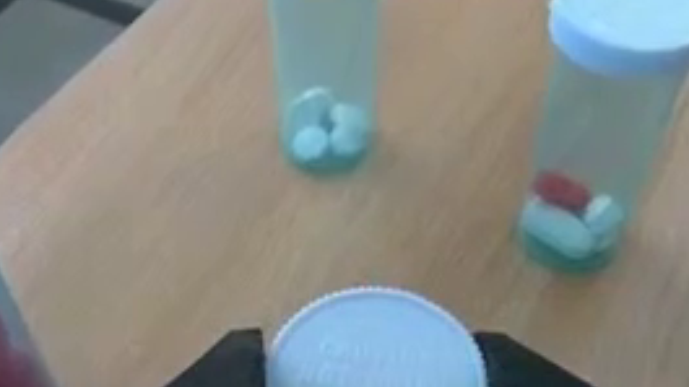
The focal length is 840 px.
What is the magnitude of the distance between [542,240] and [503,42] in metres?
0.072

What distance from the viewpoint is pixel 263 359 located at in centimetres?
9.5

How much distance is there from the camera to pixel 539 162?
0.171 m

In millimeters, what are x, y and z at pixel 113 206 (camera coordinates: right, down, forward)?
(-54, 3, 194)

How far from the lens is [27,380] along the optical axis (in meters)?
0.138

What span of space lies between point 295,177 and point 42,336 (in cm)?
6.7

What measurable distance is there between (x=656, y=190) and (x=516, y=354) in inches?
4.36

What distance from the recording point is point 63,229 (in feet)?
0.623

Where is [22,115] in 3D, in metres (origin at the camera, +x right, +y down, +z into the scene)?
(-0.649, -0.156, 1.668)

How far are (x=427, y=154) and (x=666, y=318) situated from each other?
0.213 ft

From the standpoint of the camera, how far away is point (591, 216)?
17.3 cm

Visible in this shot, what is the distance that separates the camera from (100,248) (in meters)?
0.186

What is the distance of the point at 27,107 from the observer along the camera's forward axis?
1679mm

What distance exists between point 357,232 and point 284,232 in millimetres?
16

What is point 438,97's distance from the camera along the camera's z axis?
217mm

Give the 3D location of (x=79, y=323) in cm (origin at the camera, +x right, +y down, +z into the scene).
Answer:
(-5.6, 2.7, 17.3)

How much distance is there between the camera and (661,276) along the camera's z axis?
179mm

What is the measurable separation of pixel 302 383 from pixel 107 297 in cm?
9.3

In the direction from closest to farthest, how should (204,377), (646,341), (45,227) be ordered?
(204,377) < (646,341) < (45,227)

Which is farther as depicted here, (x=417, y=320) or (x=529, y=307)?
(x=529, y=307)

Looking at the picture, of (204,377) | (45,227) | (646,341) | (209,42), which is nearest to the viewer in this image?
(204,377)

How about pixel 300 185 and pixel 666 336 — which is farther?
pixel 300 185

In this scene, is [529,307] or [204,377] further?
[529,307]
